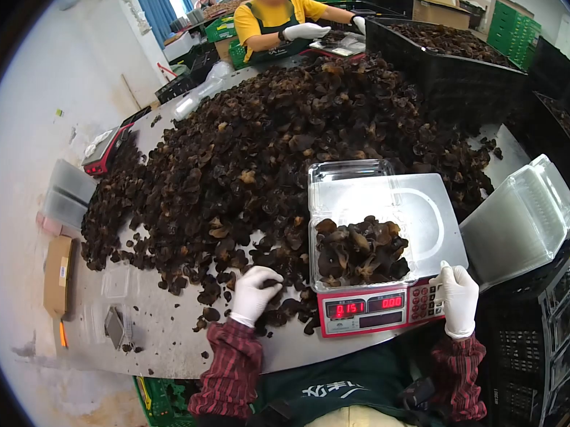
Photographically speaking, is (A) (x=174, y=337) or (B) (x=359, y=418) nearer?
(B) (x=359, y=418)

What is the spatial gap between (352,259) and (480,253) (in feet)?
1.10

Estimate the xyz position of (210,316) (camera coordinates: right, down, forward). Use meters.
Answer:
(-0.189, 0.247, 0.482)

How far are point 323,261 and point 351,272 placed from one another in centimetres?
4.8

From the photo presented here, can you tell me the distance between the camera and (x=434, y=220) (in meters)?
0.36

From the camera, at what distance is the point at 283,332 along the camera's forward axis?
0.43m

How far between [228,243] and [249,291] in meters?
0.18

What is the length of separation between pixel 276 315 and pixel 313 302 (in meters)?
0.08

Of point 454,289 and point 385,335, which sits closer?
point 454,289

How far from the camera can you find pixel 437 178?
1.313 ft

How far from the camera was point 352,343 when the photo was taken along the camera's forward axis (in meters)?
0.39

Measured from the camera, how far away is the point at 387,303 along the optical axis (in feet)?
1.17

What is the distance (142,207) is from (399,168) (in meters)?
0.81

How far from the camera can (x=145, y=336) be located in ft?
1.60

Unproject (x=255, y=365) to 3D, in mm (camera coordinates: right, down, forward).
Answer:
(-66, 290, 353)

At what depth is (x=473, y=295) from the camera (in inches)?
8.71

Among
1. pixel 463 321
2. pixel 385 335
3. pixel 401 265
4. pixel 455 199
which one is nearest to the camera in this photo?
pixel 463 321

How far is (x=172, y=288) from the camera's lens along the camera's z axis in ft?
1.73

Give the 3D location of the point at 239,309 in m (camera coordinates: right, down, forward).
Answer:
(-0.085, 0.171, 0.369)

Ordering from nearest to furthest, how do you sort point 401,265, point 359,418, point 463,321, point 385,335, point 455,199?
1. point 359,418
2. point 463,321
3. point 401,265
4. point 385,335
5. point 455,199

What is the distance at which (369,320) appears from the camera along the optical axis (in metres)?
0.36

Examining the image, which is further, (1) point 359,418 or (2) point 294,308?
(2) point 294,308

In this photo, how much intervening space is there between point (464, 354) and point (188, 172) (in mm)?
712
